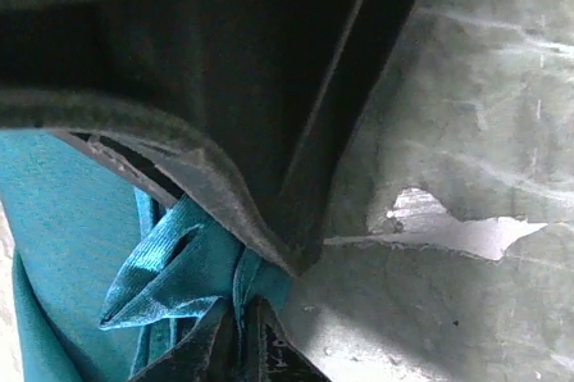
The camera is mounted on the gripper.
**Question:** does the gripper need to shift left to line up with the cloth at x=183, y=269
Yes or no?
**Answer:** Yes.

